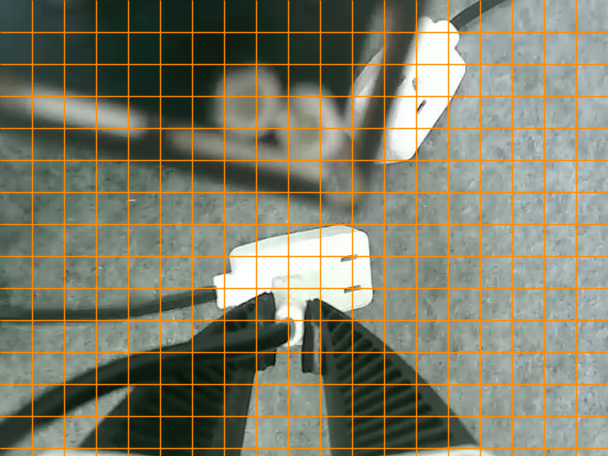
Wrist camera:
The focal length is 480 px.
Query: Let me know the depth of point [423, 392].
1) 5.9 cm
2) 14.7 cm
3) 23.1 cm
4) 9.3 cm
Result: 4)
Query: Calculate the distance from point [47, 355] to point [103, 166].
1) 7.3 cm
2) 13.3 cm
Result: 1)
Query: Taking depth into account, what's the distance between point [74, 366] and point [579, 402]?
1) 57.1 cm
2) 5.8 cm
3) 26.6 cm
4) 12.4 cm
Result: 3)
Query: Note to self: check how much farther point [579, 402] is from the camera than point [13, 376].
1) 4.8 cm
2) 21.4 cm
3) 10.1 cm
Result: 3)
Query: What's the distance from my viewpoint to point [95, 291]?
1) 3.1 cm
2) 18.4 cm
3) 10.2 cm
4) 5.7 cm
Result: 2)
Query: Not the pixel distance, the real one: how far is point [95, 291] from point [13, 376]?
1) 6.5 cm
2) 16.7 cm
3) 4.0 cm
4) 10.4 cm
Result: 3)
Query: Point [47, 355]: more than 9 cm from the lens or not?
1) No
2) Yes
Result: 2)
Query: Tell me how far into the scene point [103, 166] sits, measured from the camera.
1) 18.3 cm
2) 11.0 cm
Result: 1)
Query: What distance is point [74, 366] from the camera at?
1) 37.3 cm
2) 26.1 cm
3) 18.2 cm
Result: 3)
